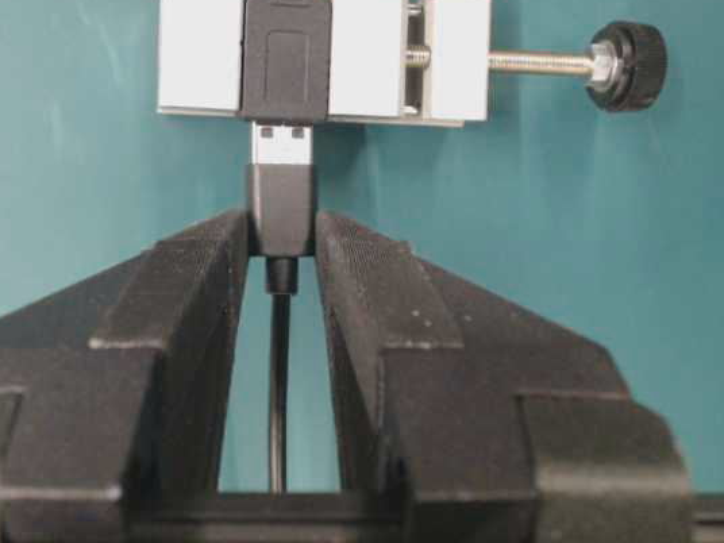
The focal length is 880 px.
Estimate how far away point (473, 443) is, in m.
0.074
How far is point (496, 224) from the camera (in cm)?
19.9
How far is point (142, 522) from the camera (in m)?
0.074
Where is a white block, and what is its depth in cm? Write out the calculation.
Position in the image: (200, 2)
Opposite edges: (160, 39), (241, 43)
Size in the image = sqrt((241 - 160)^2 + (43 - 39)^2) = 81 px
Real size: about 1.6 cm
Distance = focal length * real size / size in the image = 880 * 1.6 / 81 = 17.4 cm
